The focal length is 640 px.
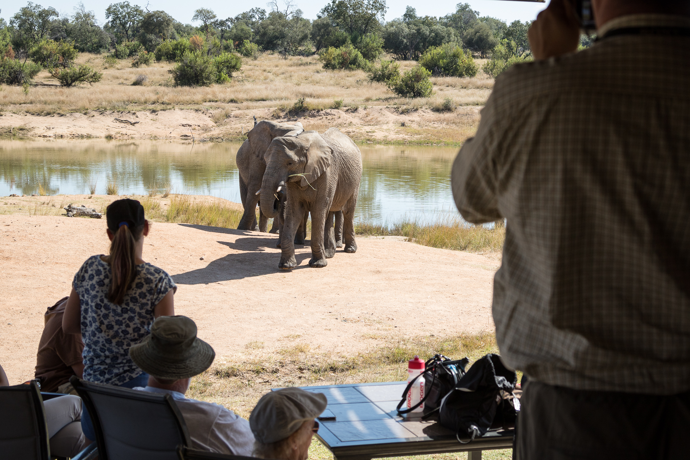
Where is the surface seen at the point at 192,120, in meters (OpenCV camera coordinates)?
(-9.79, -7.05, 41.09)

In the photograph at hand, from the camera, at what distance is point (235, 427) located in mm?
2637

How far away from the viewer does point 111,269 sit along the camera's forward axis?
3.27 m

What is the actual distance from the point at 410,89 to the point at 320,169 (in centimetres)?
4120

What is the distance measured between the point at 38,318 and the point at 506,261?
641cm

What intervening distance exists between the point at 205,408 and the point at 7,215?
9.81 metres

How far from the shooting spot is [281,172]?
9711 millimetres

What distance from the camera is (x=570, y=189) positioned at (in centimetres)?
156

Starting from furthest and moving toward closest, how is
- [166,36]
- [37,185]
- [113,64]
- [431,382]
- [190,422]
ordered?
[166,36]
[113,64]
[37,185]
[431,382]
[190,422]

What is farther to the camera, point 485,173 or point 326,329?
point 326,329

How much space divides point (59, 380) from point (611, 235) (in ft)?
10.8

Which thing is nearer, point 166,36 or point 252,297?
point 252,297

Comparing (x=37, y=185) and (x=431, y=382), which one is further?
(x=37, y=185)

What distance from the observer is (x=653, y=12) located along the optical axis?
5.14ft

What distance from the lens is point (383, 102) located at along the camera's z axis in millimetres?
46000

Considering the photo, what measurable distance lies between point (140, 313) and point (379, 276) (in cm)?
657

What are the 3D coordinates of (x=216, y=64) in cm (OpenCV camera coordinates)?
(-1114, -1439, 5566)

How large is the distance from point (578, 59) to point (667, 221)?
0.45m

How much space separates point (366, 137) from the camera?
3941 centimetres

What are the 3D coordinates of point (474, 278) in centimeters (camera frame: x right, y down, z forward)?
(196, 73, 970)

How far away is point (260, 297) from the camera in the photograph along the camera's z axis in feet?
27.1

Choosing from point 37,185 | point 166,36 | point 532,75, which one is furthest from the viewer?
point 166,36

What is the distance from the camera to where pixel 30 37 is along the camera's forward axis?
65.3 meters
